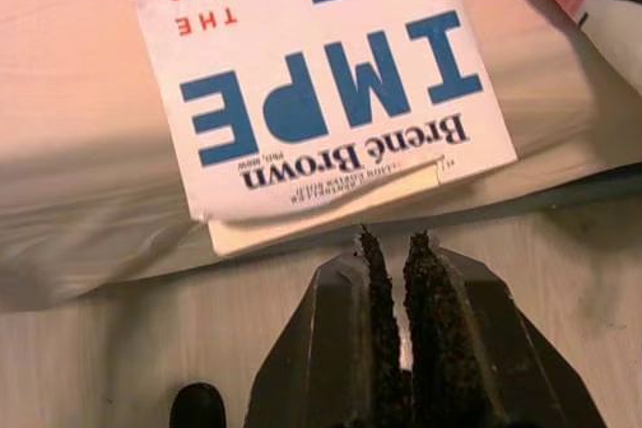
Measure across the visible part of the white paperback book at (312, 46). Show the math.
True size ≈ 14.7 cm
Endpoints: (161, 90), (460, 5)
Size in pixels = √((460 − 161)² + (90 − 5)²) = 311 px
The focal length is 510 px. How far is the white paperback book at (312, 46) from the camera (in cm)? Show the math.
Distance = focal length × true size / size in pixels = 510 × 14.7 / 311 = 24.1 cm
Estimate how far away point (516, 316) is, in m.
0.073
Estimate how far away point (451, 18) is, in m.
0.247
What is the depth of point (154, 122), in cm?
25.7
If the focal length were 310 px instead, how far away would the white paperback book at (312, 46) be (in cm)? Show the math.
Distance = focal length × true size / size in pixels = 310 × 14.7 / 311 = 14.7 cm
